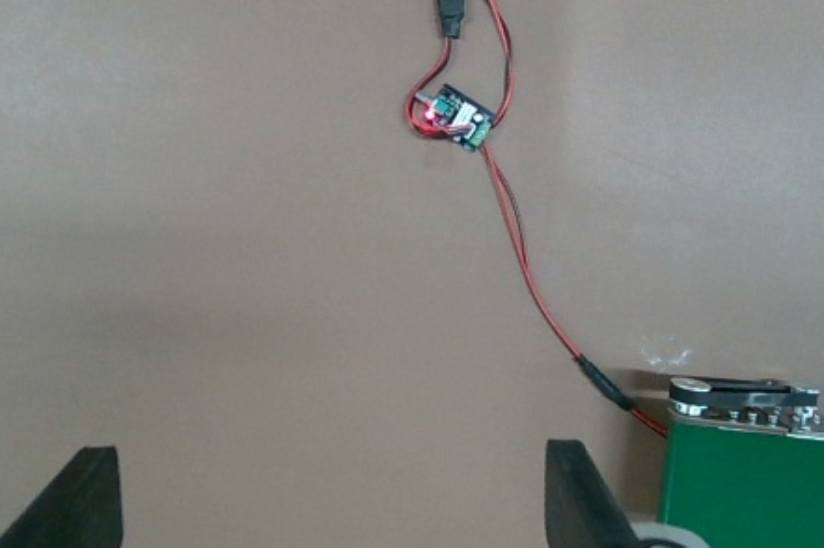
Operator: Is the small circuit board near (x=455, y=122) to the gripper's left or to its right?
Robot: right
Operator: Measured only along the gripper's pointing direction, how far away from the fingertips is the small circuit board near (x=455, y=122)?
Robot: 41.4 cm
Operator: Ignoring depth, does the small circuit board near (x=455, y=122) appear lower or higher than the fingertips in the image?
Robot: higher
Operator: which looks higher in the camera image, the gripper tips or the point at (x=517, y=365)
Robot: the point at (x=517, y=365)
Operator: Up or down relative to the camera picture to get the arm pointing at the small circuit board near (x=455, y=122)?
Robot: up
